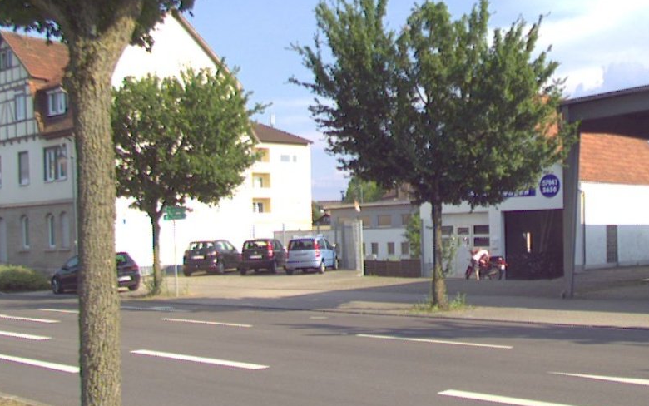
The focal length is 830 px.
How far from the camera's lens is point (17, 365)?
1158cm

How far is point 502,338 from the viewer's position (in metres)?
13.4

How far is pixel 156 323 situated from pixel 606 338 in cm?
993

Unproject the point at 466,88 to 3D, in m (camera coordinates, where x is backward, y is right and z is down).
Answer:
(-19.11, 3.31, -2.56)

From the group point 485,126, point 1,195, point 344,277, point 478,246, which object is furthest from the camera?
point 1,195

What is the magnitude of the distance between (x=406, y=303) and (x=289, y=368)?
11580 millimetres

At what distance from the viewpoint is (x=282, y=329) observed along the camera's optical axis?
16.4 metres

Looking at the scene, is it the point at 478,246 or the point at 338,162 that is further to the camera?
the point at 478,246

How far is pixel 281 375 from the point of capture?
9933 mm

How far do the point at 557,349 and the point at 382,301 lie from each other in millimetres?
10997

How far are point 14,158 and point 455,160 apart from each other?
97.3 feet

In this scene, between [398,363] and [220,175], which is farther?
[220,175]

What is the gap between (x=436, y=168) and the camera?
60.7 ft

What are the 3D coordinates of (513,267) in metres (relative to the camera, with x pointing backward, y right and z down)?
(-36.80, 8.59, 2.83)

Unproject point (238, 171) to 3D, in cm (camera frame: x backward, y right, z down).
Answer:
(-2764, -275, -97)

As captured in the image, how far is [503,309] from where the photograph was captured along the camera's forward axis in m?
18.6

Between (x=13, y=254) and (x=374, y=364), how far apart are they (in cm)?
3503

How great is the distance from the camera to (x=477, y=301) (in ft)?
69.8

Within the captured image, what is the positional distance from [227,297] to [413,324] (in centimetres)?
1198

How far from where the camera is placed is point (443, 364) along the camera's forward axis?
34.3ft

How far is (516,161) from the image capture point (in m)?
17.8

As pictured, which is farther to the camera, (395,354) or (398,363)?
(395,354)

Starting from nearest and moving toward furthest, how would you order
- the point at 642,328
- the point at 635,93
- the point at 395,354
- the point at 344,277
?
the point at 395,354
the point at 642,328
the point at 635,93
the point at 344,277
